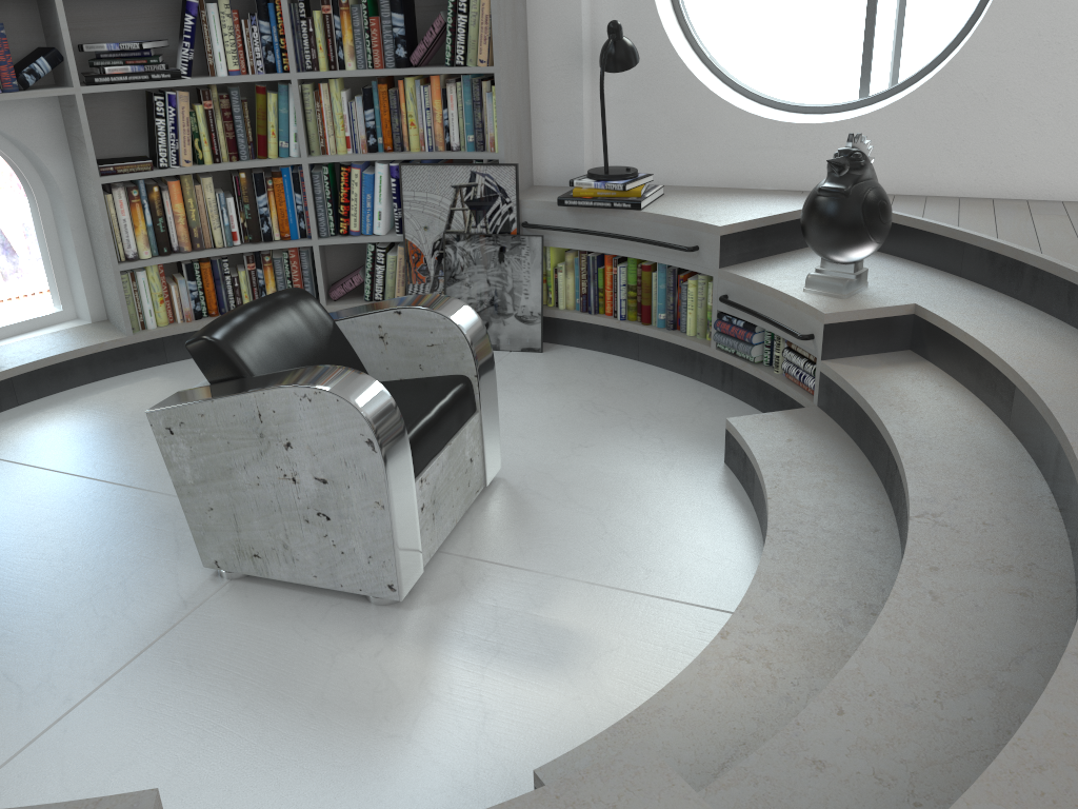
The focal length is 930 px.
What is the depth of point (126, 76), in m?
4.156
